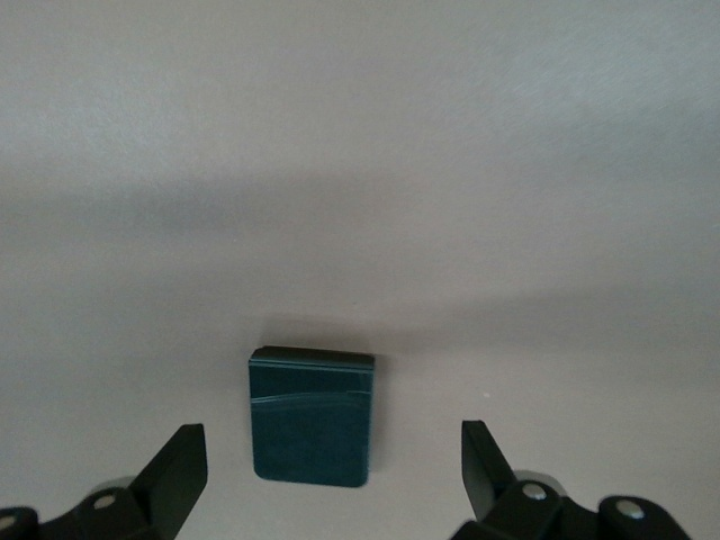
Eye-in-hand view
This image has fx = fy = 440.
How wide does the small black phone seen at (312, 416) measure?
Around 6.8 cm.
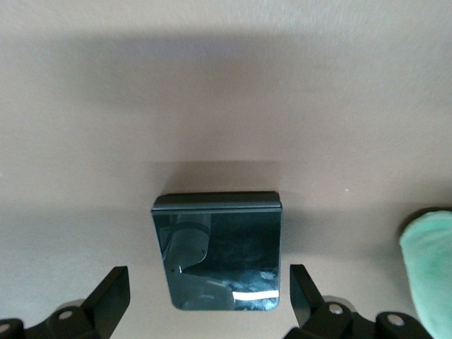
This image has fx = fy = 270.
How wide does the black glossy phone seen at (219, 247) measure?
Around 6.8 cm.
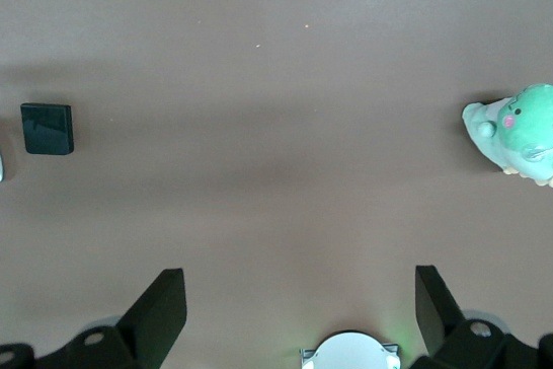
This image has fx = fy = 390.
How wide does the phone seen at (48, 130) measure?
Around 7.6 cm.
